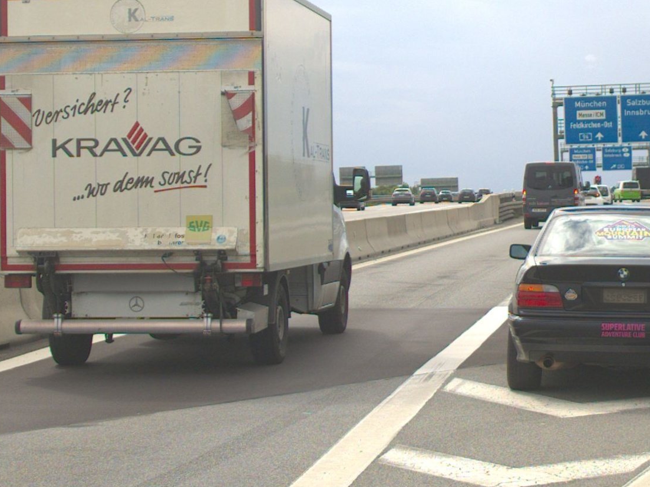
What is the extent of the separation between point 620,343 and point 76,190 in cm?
430

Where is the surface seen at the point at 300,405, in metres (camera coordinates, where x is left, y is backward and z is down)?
(0.17, -13.96, 1.11)

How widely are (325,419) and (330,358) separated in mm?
4554

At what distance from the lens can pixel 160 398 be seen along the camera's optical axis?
573 inches

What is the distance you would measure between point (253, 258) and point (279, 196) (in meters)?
1.00

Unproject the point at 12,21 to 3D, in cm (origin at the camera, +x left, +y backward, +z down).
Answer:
(235, -1520, -166)

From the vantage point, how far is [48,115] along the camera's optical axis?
50.1ft

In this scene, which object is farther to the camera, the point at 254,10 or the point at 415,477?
the point at 254,10

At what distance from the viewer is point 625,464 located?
36.1 feet

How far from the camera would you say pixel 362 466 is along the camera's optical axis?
11.0 m

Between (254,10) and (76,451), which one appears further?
(254,10)

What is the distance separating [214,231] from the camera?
14.9 meters

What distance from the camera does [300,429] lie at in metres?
12.5

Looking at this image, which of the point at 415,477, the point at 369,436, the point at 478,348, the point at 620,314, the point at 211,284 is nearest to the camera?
the point at 415,477

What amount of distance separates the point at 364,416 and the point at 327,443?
1323mm

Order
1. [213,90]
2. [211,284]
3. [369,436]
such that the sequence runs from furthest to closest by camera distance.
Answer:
1. [211,284]
2. [213,90]
3. [369,436]

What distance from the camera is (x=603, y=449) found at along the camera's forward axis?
37.8ft

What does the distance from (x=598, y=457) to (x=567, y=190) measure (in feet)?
188

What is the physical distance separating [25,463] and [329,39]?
24.6 ft

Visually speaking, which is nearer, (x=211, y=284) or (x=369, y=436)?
(x=369, y=436)

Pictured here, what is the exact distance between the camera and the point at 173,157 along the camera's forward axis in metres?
15.1

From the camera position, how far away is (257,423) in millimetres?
12866

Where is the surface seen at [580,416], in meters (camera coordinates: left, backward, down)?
(-1.68, -13.23, 1.13)
